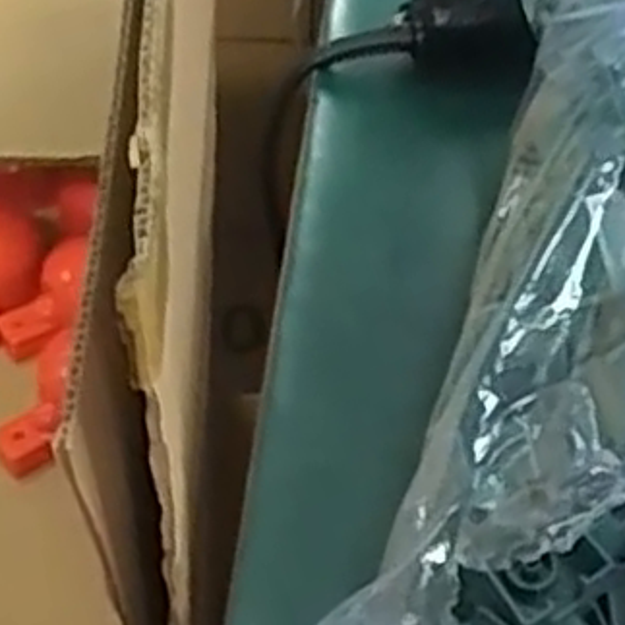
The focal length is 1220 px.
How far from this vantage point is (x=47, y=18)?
75.3 cm

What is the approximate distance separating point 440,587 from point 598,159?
128mm

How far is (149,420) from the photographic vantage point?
28.3 centimetres

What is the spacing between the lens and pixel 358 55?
521 millimetres

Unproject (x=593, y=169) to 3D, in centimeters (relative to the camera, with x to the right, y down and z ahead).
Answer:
(7.8, -3.9, 33.1)

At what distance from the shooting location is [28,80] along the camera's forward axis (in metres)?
0.807

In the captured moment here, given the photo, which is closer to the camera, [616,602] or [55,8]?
[616,602]

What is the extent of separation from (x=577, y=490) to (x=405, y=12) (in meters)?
0.304

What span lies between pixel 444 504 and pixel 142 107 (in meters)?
0.119

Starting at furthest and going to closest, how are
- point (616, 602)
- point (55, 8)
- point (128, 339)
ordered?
point (55, 8) → point (616, 602) → point (128, 339)

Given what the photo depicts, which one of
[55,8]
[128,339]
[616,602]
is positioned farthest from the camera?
[55,8]

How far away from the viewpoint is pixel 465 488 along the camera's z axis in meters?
0.287

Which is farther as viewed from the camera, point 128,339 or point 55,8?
point 55,8

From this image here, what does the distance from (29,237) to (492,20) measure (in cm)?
25.0

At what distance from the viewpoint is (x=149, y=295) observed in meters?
0.260

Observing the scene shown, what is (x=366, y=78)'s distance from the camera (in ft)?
1.712

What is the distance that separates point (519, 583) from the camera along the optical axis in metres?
0.306

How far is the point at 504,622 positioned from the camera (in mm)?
296

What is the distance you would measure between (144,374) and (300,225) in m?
0.178

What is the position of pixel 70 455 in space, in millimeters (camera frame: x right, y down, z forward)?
(-53, 31, 278)

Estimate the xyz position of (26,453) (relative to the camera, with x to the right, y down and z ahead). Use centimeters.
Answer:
(-12.1, 5.9, 54.0)

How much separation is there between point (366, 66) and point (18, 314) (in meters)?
0.208
